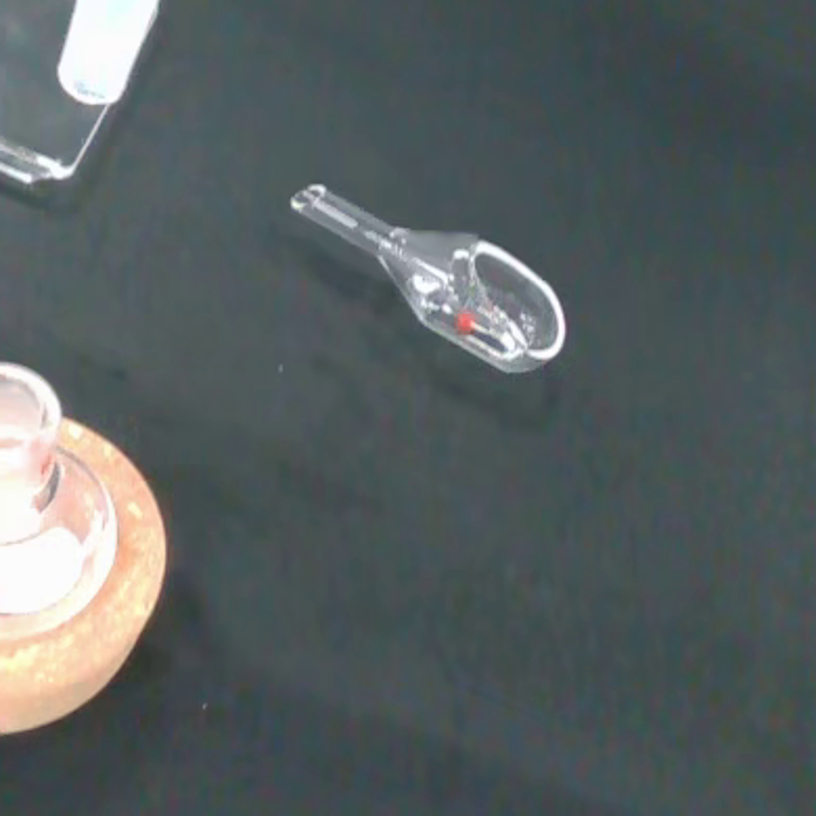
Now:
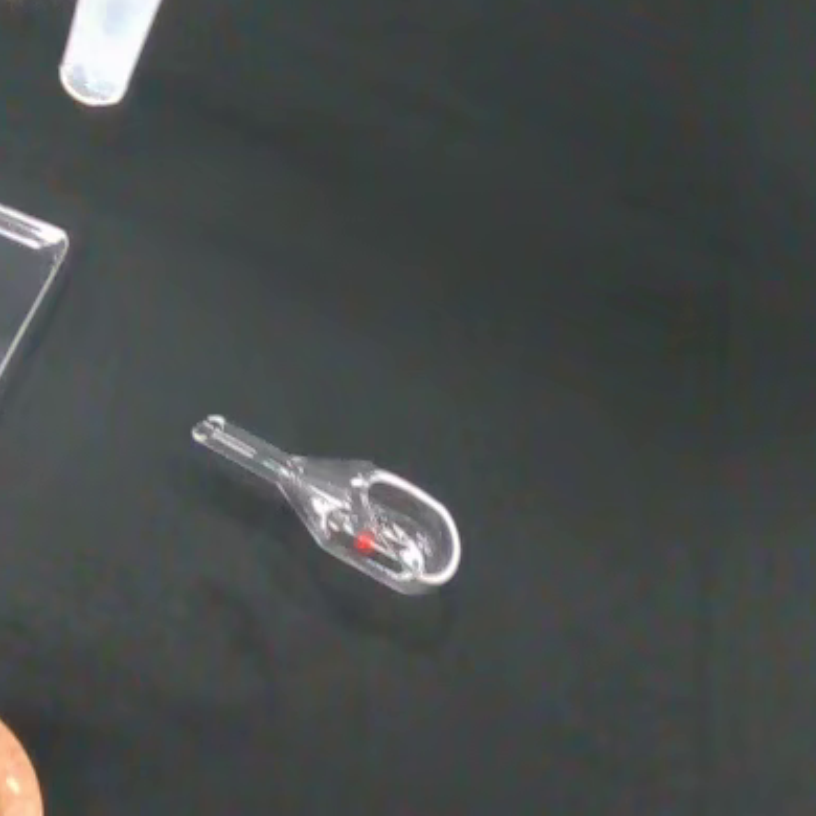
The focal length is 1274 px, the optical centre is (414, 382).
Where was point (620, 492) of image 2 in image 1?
[719, 289]
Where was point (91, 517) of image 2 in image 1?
[191, 277]
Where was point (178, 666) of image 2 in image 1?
[284, 424]
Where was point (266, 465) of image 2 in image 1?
[368, 236]
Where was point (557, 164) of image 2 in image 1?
out of view
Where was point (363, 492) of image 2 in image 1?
[468, 264]
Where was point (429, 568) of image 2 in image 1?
[534, 344]
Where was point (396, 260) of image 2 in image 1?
[488, 50]
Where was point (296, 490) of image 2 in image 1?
[398, 263]
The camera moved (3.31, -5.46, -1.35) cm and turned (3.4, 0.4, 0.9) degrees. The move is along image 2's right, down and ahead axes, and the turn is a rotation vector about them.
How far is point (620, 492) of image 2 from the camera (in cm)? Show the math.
Same point in image 1: (719, 289)
Lens distortion: small
Without the rotation = (719, 289) rotated by (-3.4, -0.4, -0.9) degrees = (708, 360)
Disparity in y = 360 - 492 = -132 px
Pixels from centre = 360 - 382 = -22 px
Depth = (focal length * move down - pixels from centre * move ahead) / disparity = (1274 * (-5.46) - (-22) * (-1.35)) / (-132) = (-6956.04 - 29.7) / (-132) = -6985.74 / (-132) = 52.9 cm
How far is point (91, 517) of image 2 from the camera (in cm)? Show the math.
Same point in image 1: (191, 277)
Lens distortion: small
Without the rotation = (191, 277) rotated by (-3.4, -0.4, -0.9) degrees = (181, 356)
Disparity in y = 356 - 517 = -161 px
Pixels from centre = 356 - 382 = -26 px
Depth = (focal length * move down - pixels from centre * move ahead) / disparity = (1274 * (-5.46) - (-26) * (-1.35)) / (-161) = (-6956.04 - 35.1) / (-161) = -6991.14 / (-161) = 43.4 cm
